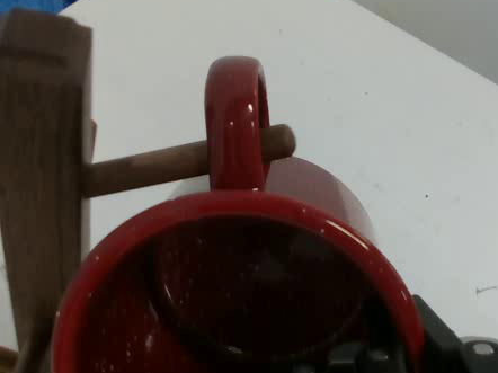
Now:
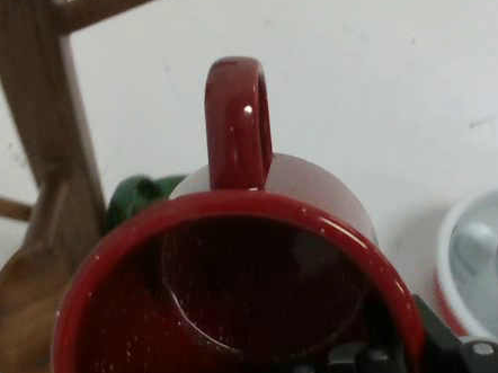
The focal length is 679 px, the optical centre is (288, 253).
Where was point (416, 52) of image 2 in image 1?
[428, 208]
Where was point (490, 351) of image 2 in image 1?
on the gripper
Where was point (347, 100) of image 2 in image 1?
hidden
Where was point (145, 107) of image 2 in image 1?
hidden
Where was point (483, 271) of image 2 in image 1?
out of view
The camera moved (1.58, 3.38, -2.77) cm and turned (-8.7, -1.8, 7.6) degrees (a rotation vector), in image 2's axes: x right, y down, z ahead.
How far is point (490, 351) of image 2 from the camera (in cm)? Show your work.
Same point in image 1: it moves with the camera, so can't triangulate
Depth by eye ≈ 15.1 cm
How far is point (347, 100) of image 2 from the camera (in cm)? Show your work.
Same point in image 1: hidden, so can't triangulate
Depth by eye ≈ 58.5 cm
